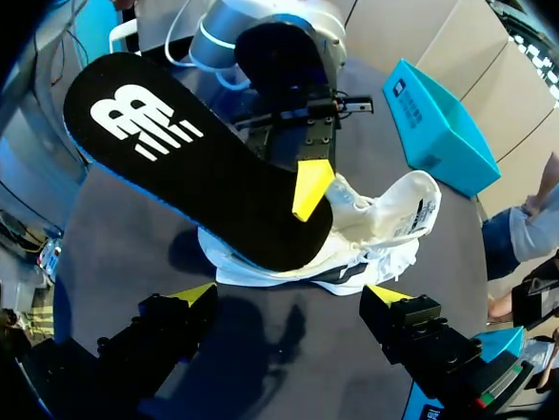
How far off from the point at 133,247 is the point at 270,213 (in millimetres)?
227

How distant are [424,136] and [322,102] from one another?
341mm

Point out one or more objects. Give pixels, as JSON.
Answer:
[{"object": "shoe", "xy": [391, 219]}]

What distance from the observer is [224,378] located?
175 millimetres

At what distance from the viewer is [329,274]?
203mm

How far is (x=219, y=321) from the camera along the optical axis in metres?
0.21

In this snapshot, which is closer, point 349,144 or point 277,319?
point 277,319

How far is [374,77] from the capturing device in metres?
0.57

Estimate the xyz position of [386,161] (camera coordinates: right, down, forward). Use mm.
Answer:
(220, -103, 367)

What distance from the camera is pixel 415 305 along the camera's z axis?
5.9cm

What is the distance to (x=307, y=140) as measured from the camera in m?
0.14

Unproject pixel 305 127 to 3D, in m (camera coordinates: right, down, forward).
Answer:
(0.021, -0.068, 0.154)

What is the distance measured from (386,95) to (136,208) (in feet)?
2.31

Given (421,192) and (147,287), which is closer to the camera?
(421,192)

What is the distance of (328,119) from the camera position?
142 mm

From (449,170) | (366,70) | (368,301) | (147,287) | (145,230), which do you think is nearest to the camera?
(368,301)

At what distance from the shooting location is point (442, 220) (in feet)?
1.10

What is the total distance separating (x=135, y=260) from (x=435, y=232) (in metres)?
0.53
